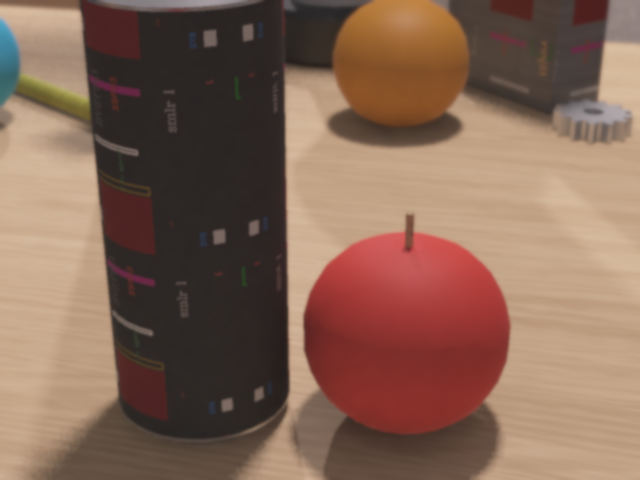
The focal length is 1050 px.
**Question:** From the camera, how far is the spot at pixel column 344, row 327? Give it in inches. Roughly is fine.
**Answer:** The camera is 11 inches from the spot at pixel column 344, row 327.

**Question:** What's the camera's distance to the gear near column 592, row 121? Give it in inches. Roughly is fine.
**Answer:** The camera is 21 inches from the gear near column 592, row 121.

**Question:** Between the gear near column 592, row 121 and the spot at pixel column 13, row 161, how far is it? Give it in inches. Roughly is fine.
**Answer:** Roughly 11 inches.

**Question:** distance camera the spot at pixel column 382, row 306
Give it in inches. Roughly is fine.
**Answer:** 11 inches from the camera.

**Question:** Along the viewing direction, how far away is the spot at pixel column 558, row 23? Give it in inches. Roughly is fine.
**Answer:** Roughly 22 inches from the viewpoint.

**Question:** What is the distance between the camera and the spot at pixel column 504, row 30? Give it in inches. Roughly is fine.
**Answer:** Roughly 23 inches from the viewpoint.

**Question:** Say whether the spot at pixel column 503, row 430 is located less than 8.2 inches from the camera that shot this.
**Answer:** No

